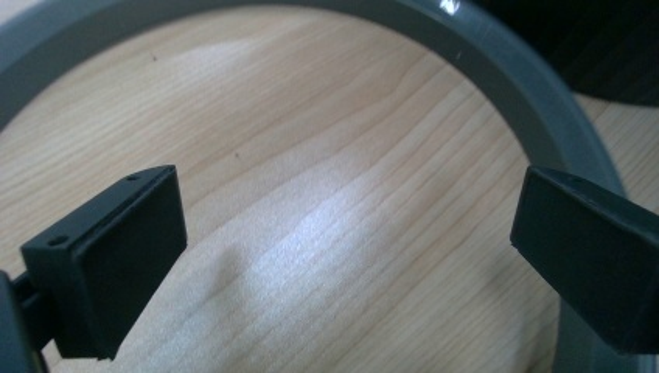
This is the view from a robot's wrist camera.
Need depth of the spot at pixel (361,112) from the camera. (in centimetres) Around 15.0 centimetres.
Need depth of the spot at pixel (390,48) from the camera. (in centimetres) Around 16.7 centimetres.
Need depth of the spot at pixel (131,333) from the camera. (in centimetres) Around 11.0 centimetres.
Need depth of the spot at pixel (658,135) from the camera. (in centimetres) Around 14.7 centimetres.
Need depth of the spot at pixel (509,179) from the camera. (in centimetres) Around 13.7 centimetres.
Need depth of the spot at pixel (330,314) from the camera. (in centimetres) Around 11.4 centimetres.
